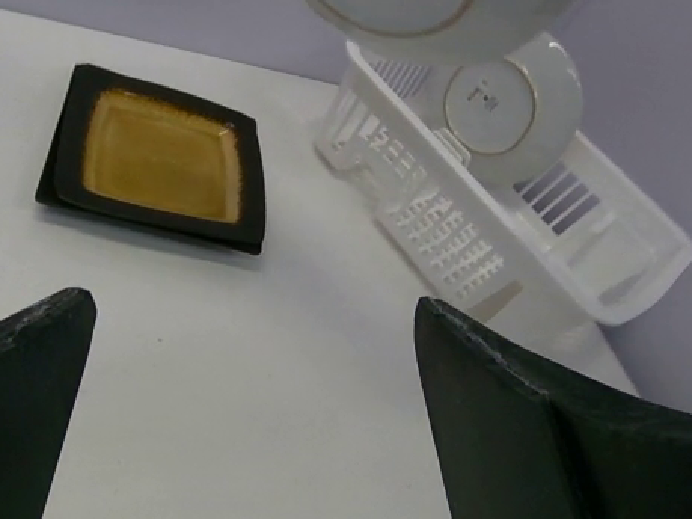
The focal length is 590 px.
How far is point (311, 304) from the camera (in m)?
0.58
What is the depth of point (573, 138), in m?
0.77
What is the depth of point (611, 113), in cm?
81.9
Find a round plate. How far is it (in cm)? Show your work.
Position in the image: (513, 107)
Endpoints: (456, 138), (581, 88)
Size in pixels = √((581 - 456)² + (138 - 88)²) = 135 px
Physical size ≈ 16.3 cm
Depth = focal length · physical size / size in pixels = 590 · 16.3 / 135 = 71.2 cm
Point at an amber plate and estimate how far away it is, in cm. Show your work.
Position in the image: (151, 156)
Endpoints: (56, 131), (262, 181)
Size in pixels = √((262 - 56)² + (181 - 131)²) = 212 px
Physical size ≈ 20.3 cm
Depth = focal length · physical size / size in pixels = 590 · 20.3 / 212 = 56.5 cm
